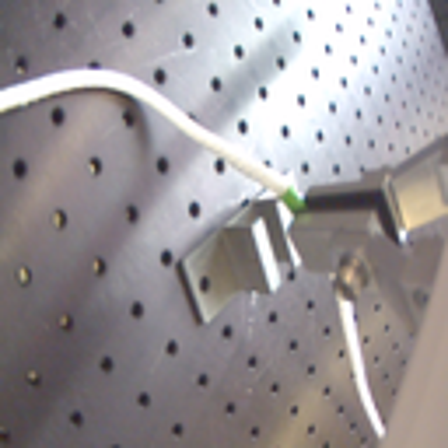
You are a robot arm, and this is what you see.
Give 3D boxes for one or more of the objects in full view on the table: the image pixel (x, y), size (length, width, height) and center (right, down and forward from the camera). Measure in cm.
metal bracket: [246, 253], [6.0, 3.2, 2.9], [1.2, 1.3, 18.8] cm

